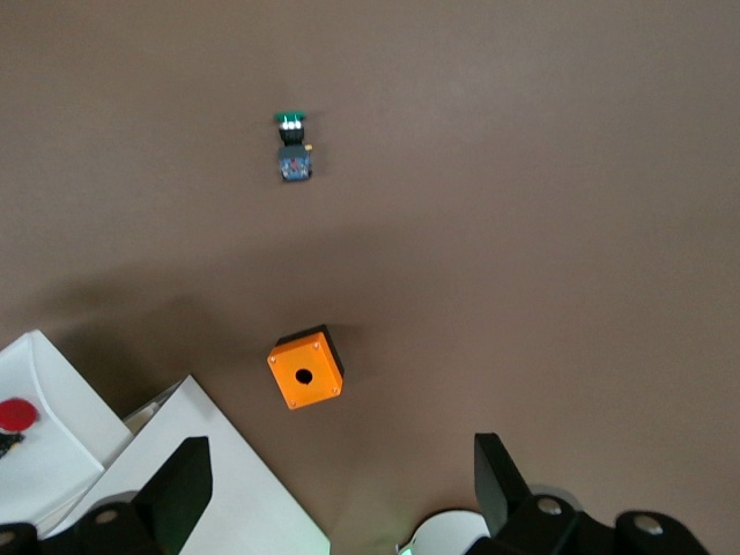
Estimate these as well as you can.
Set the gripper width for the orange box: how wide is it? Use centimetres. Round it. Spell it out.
Nine centimetres
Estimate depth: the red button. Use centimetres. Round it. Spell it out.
Forty-nine centimetres
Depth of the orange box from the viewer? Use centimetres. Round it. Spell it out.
Fifty-seven centimetres
